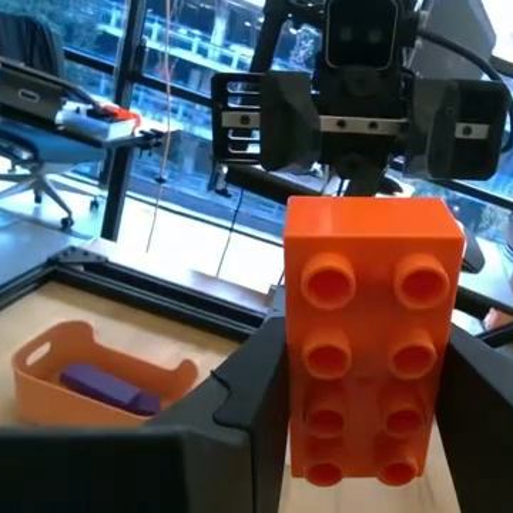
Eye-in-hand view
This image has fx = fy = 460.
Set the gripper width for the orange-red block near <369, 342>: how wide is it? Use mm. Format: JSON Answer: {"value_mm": 31}
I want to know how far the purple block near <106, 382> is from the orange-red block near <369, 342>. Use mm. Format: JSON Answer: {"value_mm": 446}
